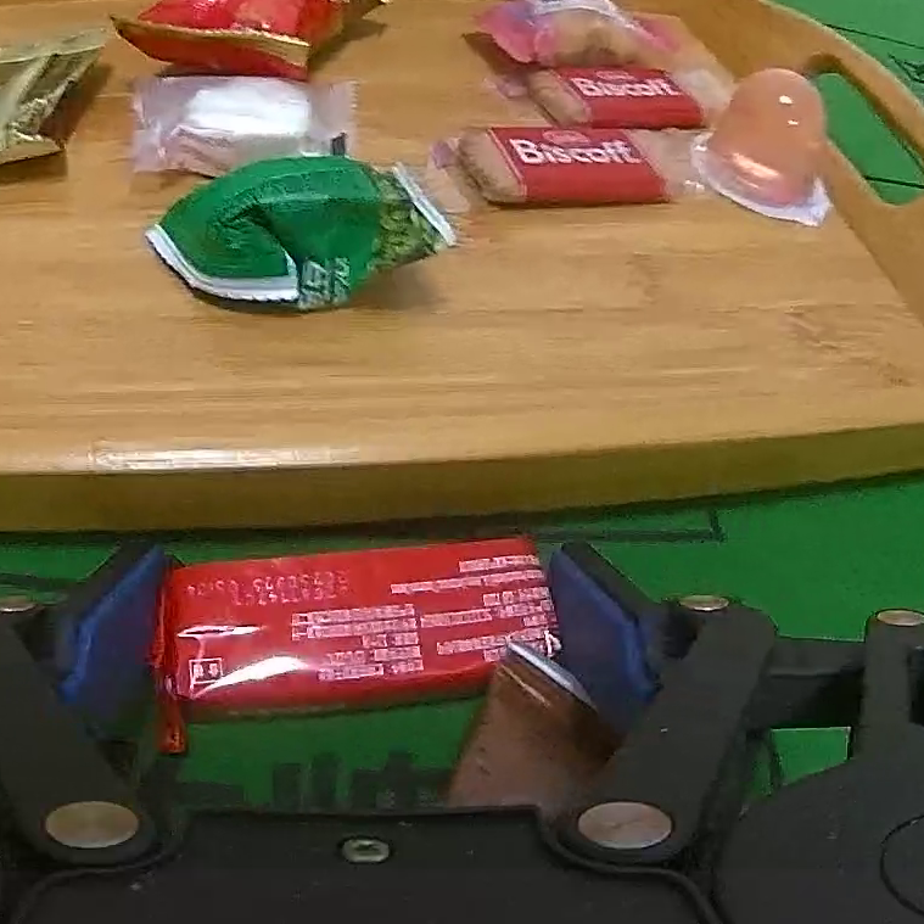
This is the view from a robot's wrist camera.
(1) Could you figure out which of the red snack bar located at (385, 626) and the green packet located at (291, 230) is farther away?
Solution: green packet
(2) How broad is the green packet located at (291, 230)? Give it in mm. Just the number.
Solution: 34
